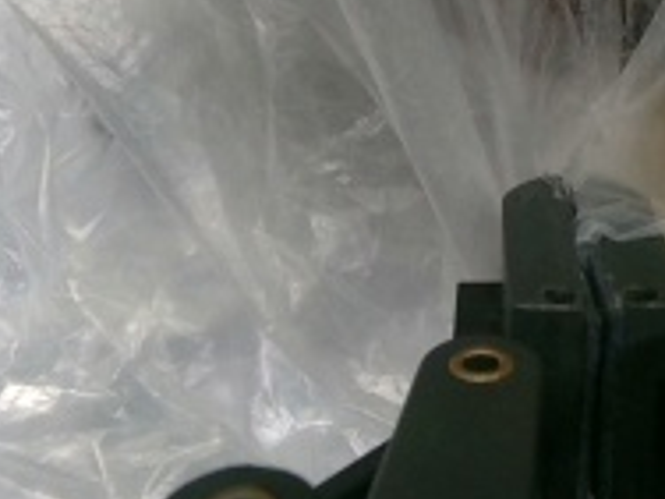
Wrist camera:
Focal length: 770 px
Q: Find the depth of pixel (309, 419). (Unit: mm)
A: Depth: 100mm.
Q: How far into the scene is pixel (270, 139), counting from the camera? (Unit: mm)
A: That's 123mm.
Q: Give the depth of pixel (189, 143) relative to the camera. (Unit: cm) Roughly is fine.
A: Roughly 12cm.
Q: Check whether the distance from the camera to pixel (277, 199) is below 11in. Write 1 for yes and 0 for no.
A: 1
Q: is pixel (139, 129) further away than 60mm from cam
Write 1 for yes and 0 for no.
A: 1
